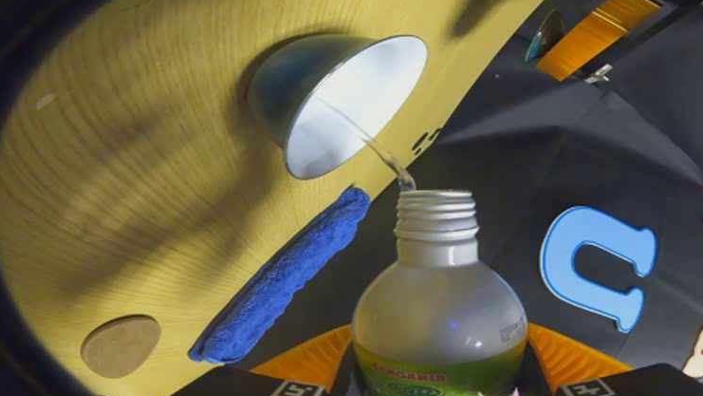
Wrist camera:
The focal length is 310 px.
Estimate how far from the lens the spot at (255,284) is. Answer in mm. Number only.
278
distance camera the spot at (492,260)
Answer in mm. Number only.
552
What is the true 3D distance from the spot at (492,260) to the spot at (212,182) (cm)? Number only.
56.3
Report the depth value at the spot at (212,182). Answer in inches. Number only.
5.5
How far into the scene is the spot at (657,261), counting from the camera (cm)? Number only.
37.4
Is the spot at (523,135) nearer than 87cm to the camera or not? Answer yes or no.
Yes.
